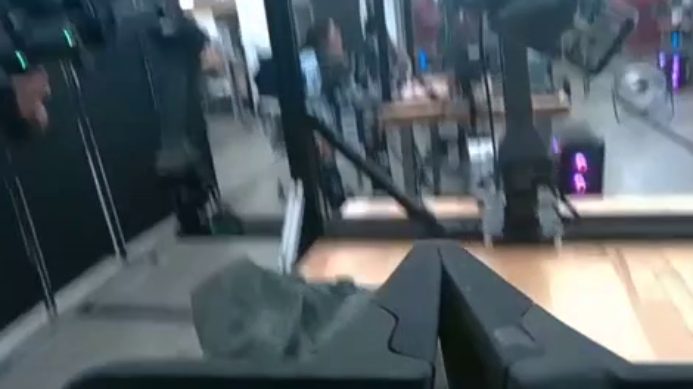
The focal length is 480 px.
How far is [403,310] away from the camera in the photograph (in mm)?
72

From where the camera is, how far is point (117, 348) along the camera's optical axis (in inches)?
84.36

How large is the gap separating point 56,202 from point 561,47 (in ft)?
9.48

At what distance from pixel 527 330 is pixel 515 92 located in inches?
25.91

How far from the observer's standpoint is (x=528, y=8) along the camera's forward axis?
392mm

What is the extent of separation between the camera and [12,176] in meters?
2.46

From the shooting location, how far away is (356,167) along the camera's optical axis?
2.714 feet

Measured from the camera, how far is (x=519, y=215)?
75.2cm

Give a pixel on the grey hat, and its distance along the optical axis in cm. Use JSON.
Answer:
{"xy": [264, 316], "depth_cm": 35.4}

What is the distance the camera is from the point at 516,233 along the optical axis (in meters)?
0.76

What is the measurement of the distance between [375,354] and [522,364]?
0.02 metres

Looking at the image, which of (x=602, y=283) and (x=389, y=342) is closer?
(x=389, y=342)

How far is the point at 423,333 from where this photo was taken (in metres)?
0.07

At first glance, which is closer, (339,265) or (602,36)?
(602,36)

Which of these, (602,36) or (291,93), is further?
(291,93)

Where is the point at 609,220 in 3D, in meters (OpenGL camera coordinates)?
(0.443, -0.044, -0.768)

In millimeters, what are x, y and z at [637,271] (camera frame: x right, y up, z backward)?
(396, -106, -617)

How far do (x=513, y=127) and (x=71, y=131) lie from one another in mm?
2709
